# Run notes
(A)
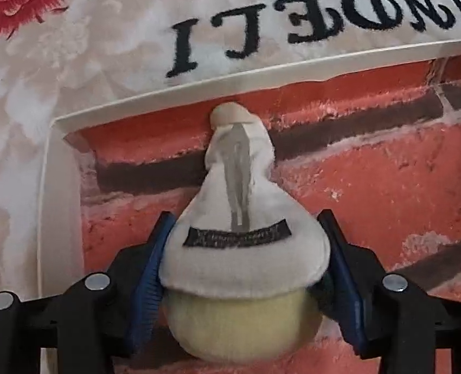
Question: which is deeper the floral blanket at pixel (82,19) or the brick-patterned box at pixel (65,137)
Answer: the floral blanket

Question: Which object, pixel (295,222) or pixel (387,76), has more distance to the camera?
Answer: pixel (387,76)

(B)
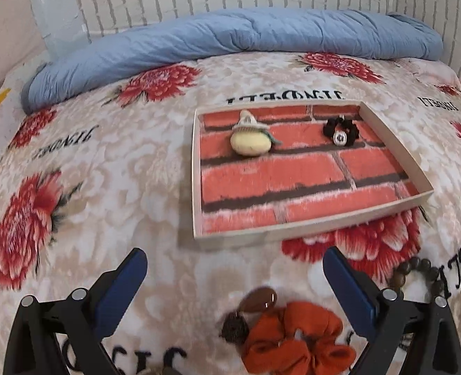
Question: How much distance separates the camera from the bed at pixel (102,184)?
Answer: 0.303 meters

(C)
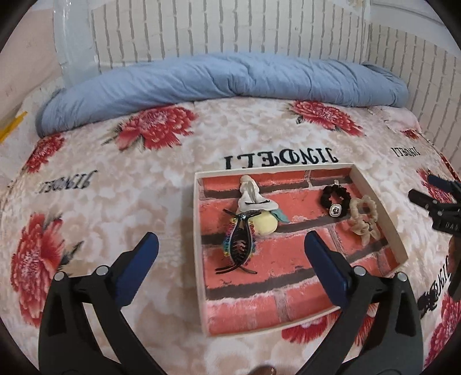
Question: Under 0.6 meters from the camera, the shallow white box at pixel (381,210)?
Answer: yes

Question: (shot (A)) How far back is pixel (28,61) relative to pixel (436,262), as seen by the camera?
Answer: 0.076 meters

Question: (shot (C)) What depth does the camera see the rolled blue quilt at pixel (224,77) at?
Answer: 0.540 meters

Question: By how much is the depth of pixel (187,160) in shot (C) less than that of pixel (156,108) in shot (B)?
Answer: 0.075 meters

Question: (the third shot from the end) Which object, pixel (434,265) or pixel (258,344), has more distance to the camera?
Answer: pixel (434,265)

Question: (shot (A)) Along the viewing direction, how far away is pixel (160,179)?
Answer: 0.158 meters

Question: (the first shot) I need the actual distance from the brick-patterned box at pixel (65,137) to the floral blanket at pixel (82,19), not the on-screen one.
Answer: 0.135 meters

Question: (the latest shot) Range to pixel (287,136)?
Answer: 0.425 meters

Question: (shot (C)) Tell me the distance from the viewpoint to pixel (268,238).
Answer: 0.242 meters

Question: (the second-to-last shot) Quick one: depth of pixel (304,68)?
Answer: 0.532 meters

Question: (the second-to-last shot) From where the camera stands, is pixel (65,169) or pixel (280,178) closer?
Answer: pixel (280,178)

